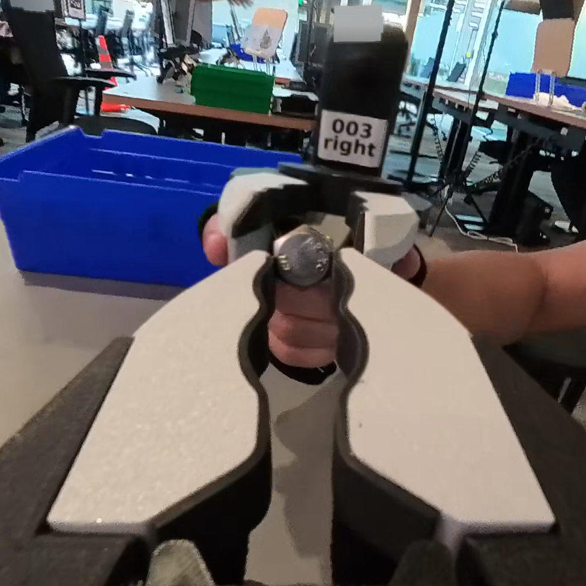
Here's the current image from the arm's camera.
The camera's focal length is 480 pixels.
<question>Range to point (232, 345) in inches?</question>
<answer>About 4 inches</answer>
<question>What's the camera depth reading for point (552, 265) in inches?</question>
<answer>About 18 inches</answer>
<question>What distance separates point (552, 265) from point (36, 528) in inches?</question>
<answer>About 20 inches</answer>
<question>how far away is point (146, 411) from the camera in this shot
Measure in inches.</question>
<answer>About 3 inches</answer>
